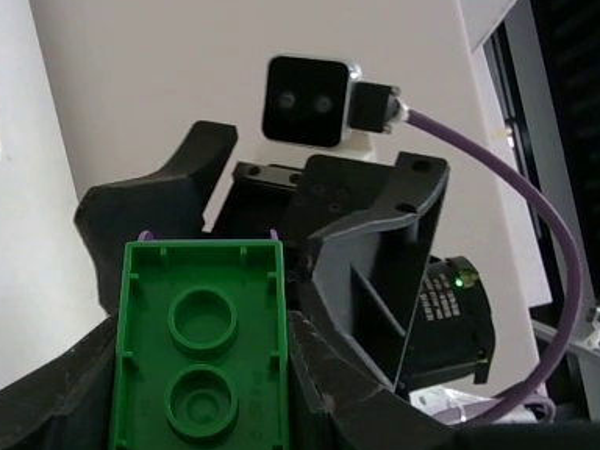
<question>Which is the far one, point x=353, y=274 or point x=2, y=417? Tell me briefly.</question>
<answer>Point x=353, y=274, by depth.</answer>
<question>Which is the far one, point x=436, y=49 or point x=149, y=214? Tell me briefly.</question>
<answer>Point x=436, y=49, by depth.</answer>
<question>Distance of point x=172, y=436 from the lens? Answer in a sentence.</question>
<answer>Its depth is about 11.1cm.</answer>
